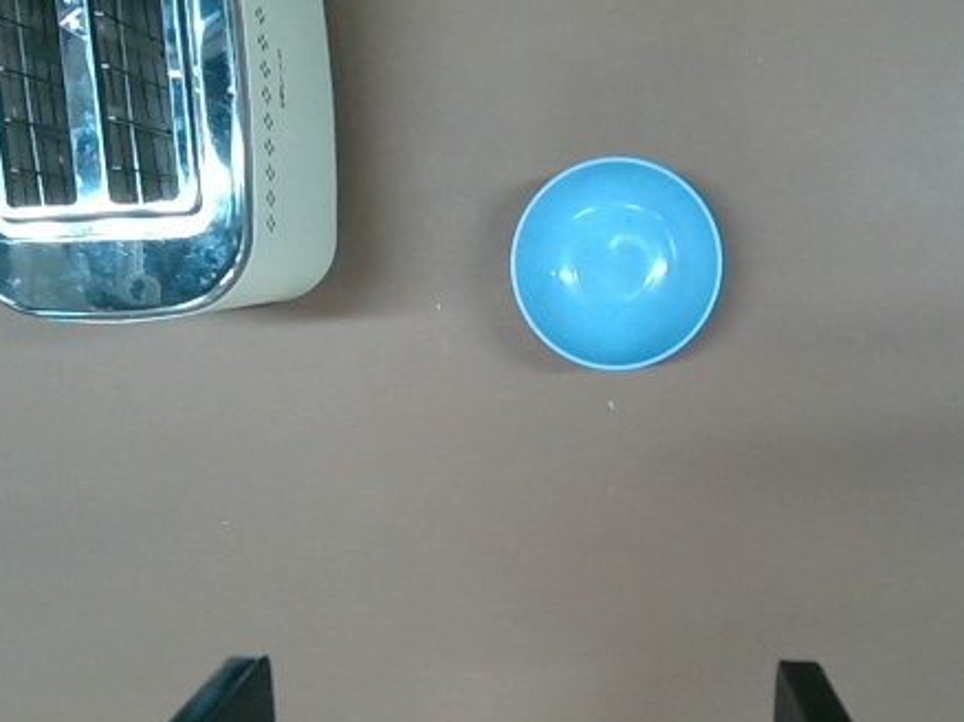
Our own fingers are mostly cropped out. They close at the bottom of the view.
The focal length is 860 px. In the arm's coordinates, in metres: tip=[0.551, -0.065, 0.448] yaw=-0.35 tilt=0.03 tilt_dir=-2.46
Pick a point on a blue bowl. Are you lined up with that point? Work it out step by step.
Blue bowl: pixel (617, 247)
Going straight down, the gripper lands at: (572, 406)
Offset right in the image: about 0.033 m
Offset up in the image: about 0.112 m
Image right, in the arm's axes = (cos(yaw), sin(yaw)) = (cos(-0.35), sin(-0.35)) = (0.939, -0.343)
Image up, in the arm's axes = (-sin(yaw), cos(yaw)) = (0.343, 0.939)
Move = offset right * image right + offset up * image up = 0.033 * (0.939, -0.343) + 0.112 * (0.343, 0.939) = (0.069, 0.094) m
Goal = tip + move = (0.551, -0.065) + (0.069, 0.094) = (0.620, 0.029) m
Distance to move = sqrt(0.069^2 + 0.094^2) = 0.117 m
Lined up (within 0.02 m)? 0.117 >= 0.02, so no
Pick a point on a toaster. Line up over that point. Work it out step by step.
Toaster: pixel (122, 12)
Going straight down, the gripper lands at: (572, 406)
Offset right in the image: about -0.228 m
Offset up in the image: about 0.231 m
Image right, in the arm's axes = (cos(yaw), sin(yaw)) = (cos(-0.35), sin(-0.35)) = (0.939, -0.343)
Image up, in the arm's axes = (-sin(yaw), cos(yaw)) = (0.343, 0.939)
Move = offset right * image right + offset up * image up = -0.228 * (0.939, -0.343) + 0.231 * (0.343, 0.939) = (-0.135, 0.295) m
Goal = tip + move = (0.551, -0.065) + (-0.135, 0.295) = (0.416, 0.230) m
Distance to move = sqrt((-0.135)^2 + 0.295^2) = 0.324 m
Lined up already (within 0.02 m)? 0.324 >= 0.02, so no
